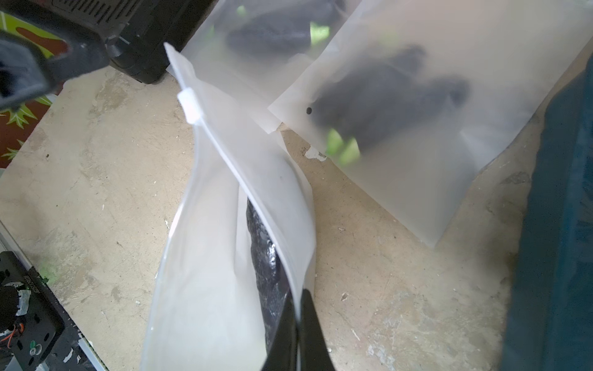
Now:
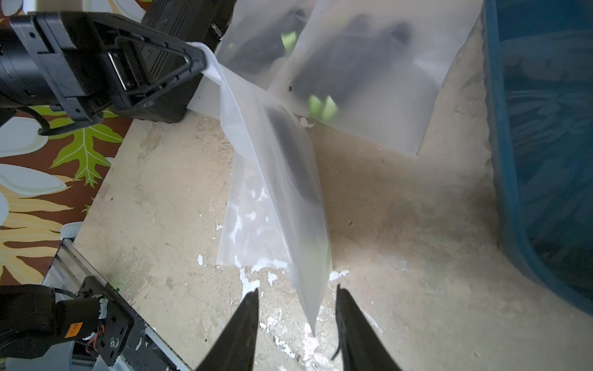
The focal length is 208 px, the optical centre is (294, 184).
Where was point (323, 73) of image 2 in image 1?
[354, 105]
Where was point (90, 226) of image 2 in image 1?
[13, 182]
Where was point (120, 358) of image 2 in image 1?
[43, 367]
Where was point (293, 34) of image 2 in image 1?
[325, 30]
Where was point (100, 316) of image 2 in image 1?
[18, 313]
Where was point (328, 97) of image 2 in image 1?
[353, 140]
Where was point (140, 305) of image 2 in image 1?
[75, 309]
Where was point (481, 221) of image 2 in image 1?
[480, 343]
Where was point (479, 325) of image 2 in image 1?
out of view
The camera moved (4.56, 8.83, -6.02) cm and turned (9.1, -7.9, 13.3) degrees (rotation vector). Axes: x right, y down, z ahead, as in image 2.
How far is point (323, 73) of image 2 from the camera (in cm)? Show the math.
In image 1: (354, 105)
Lens distortion: small, but non-square pixels can throw off triangulation
Depth by eye ≈ 31.0 cm
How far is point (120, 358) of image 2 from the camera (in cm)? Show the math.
In image 1: (43, 367)
Lens distortion: small, but non-square pixels can throw off triangulation
Depth by eye ≈ 35.3 cm
